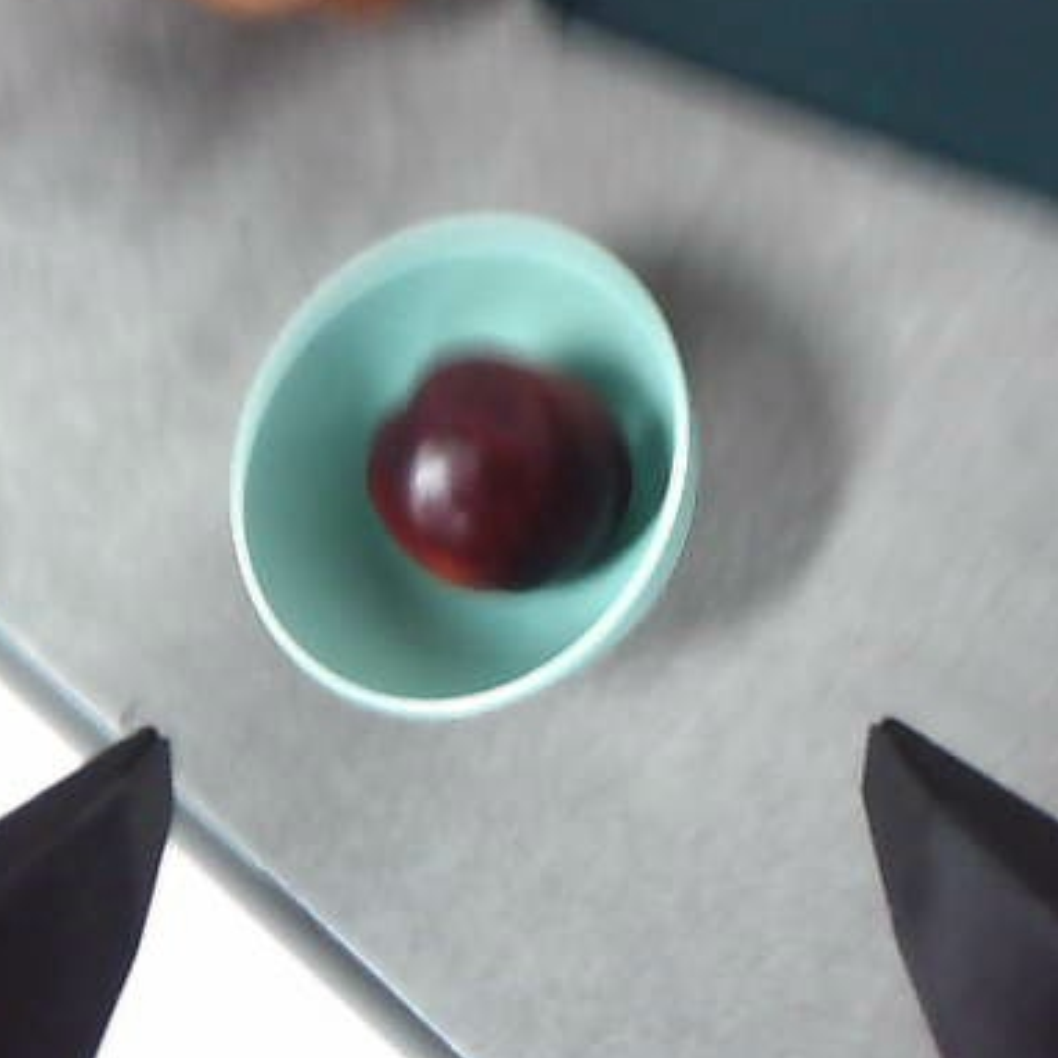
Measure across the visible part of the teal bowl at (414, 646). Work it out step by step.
True span: about 12.1 cm
Opposite edges: (462, 217), (462, 713)
Apparent span = 713 - 217 = 496 px
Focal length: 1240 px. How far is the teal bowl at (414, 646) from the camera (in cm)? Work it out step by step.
Distance = focal length * true span / apparent span = 1240 * 12.1 / 496 = 30.2 cm
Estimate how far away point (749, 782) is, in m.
0.30
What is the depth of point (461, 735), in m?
0.33
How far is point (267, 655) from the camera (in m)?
0.37
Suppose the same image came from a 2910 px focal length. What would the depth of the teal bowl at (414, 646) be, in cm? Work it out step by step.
Distance = focal length * true span / apparent span = 2910 * 12.1 / 496 = 71.0 cm
